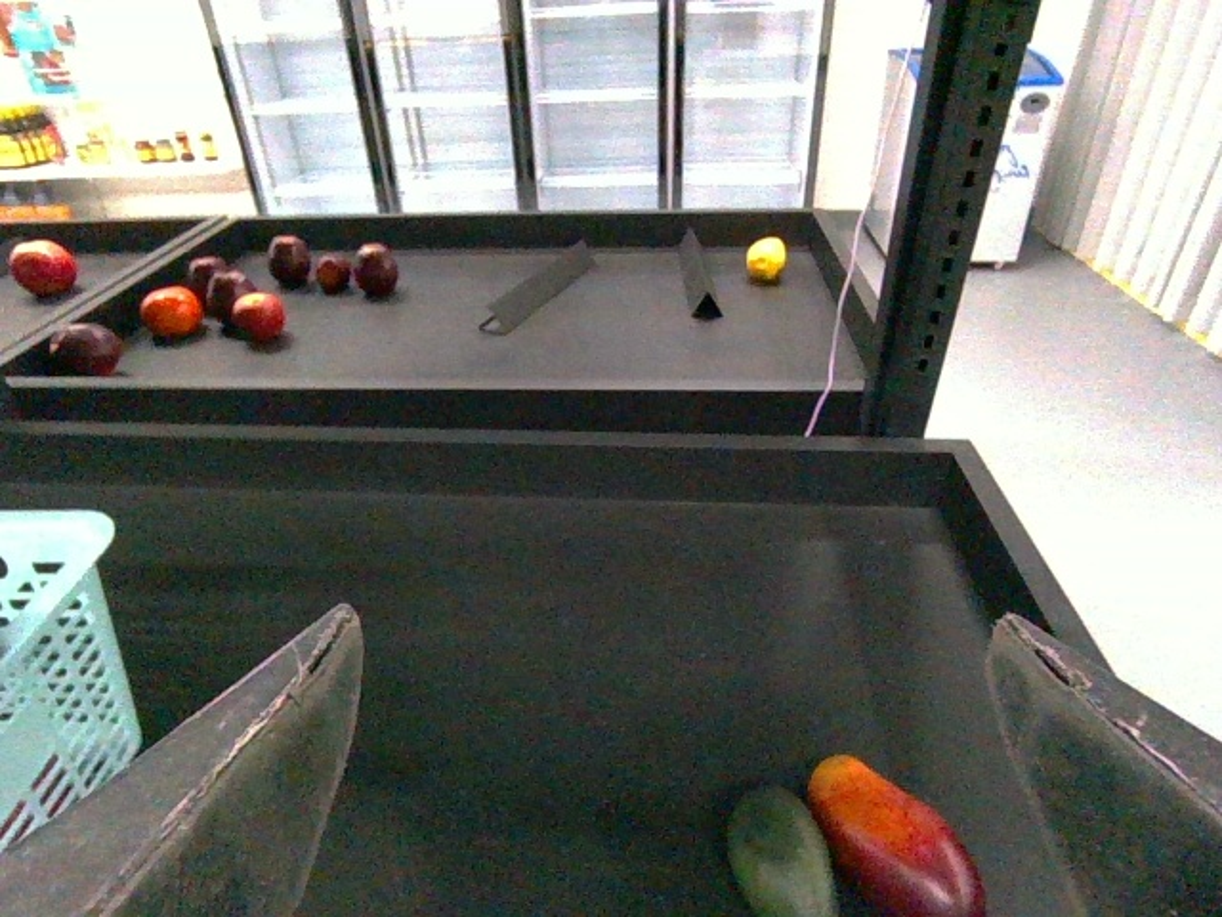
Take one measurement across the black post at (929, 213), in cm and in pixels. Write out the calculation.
Physical size ≈ 7.4 cm
Endpoints: (895, 207), (978, 222)
Size in the image = sqrt((978 - 895)^2 + (222 - 207)^2) = 84 px
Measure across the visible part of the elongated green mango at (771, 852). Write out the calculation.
Physical size ≈ 5.8 cm
Endpoints: (730, 852), (827, 852)
Size in the image = 827 - 730 = 97 px
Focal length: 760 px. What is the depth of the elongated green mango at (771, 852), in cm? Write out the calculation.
Depth = focal length * physical size / size in the image = 760 * 5.8 / 97 = 45.4 cm
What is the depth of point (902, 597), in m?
0.699
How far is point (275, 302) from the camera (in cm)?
123.3
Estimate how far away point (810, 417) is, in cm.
88.7
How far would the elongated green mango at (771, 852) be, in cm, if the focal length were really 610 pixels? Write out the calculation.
Depth = focal length * physical size / size in the image = 610 * 5.8 / 97 = 36.5 cm
